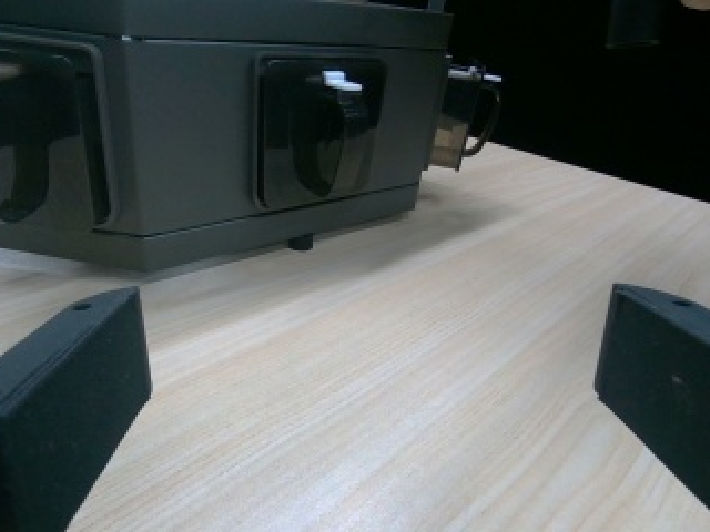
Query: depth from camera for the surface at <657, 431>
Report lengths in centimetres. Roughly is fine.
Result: 8
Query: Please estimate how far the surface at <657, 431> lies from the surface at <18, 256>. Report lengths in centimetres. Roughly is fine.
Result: 29
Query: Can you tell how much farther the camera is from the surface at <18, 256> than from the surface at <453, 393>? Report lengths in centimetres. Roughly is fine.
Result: 5
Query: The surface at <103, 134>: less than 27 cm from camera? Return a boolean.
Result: True
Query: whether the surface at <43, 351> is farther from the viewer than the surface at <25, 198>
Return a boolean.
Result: False
